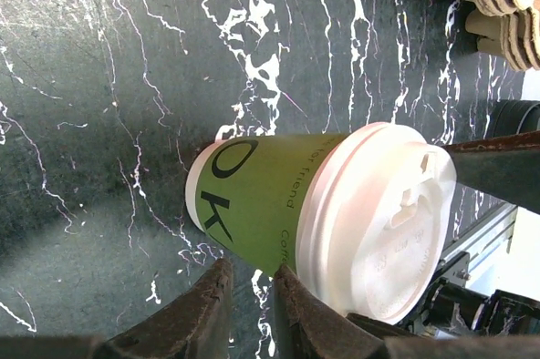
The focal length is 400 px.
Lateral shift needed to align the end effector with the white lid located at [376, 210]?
right by 4.2cm

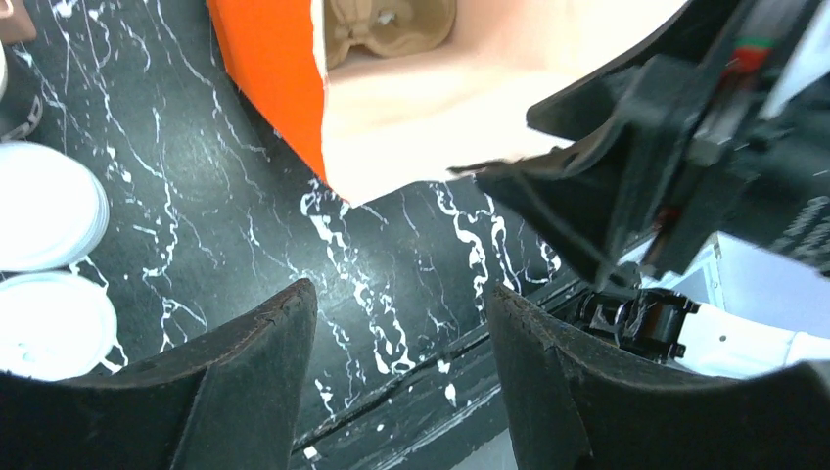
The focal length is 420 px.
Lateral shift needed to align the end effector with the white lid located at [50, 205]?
left by 24.4cm

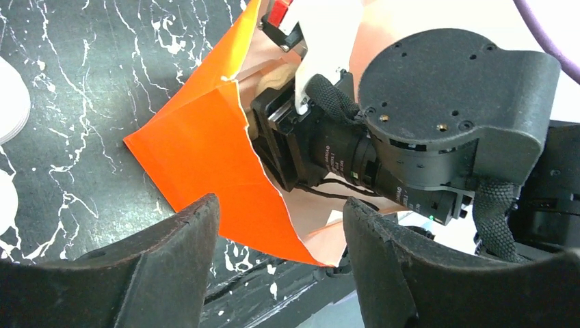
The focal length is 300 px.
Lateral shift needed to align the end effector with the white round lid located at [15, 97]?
left by 23.2cm

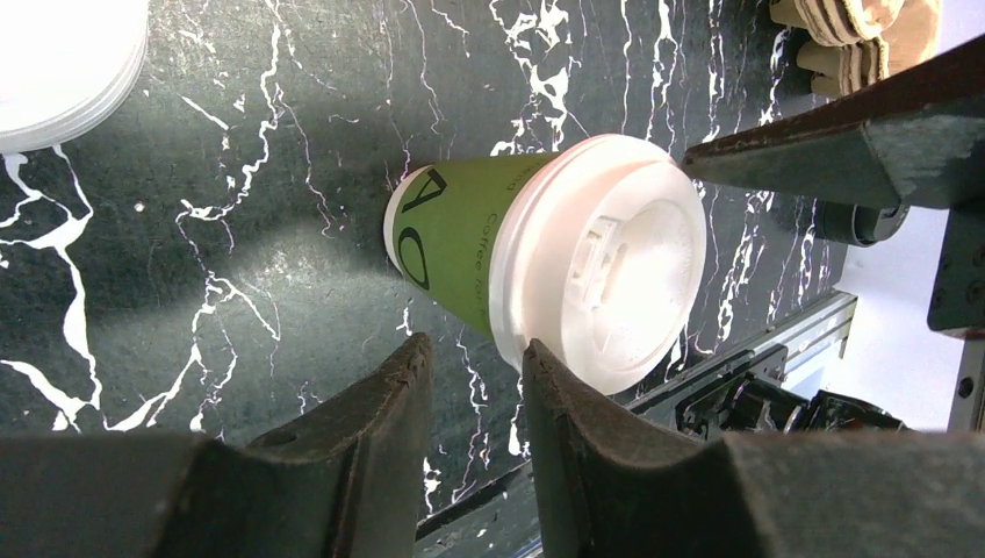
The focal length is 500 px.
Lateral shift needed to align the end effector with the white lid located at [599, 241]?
right by 3.6cm

